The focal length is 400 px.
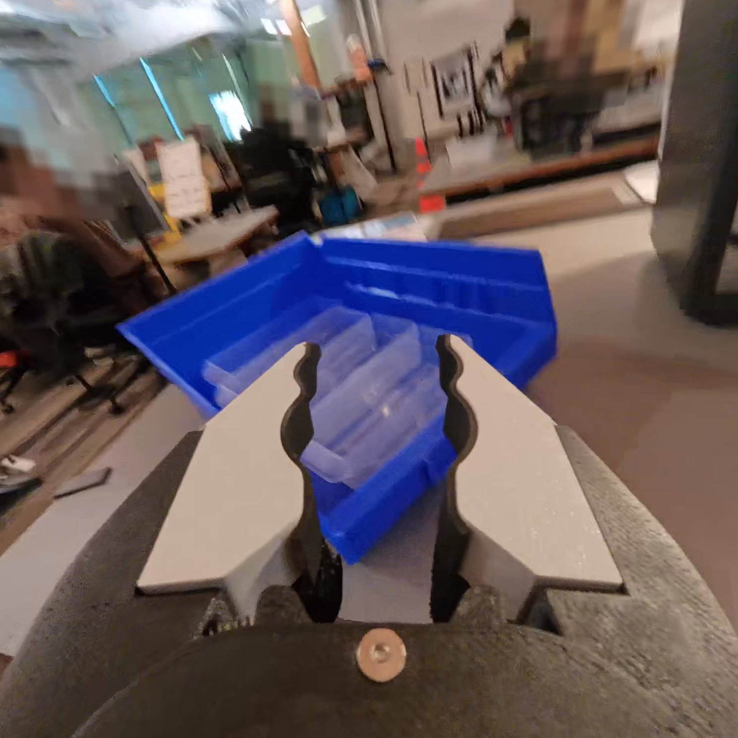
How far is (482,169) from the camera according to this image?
1828mm

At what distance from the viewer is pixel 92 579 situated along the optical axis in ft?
0.206

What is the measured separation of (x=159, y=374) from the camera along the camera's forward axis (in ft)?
8.530

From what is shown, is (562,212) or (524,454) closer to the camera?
(524,454)

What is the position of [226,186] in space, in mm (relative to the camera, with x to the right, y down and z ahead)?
(-1529, -1980, 4503)

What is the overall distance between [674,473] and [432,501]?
0.136 m

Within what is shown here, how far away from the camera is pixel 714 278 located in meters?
0.280

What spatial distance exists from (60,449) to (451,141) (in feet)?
8.568

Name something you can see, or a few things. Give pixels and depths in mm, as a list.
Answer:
- dark cabinet (727, 169): 246 mm
- blue bin (445, 266): 323 mm

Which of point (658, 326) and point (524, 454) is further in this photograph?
point (658, 326)

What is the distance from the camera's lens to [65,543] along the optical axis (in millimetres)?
307

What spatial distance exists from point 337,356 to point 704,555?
10.99 inches

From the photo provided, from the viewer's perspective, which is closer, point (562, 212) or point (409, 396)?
point (409, 396)

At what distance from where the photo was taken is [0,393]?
301.3cm

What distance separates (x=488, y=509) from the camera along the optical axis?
2.83 inches

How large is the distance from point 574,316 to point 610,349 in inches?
2.34

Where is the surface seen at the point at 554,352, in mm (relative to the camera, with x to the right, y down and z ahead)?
(130, -11, 272)

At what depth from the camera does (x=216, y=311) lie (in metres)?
0.422
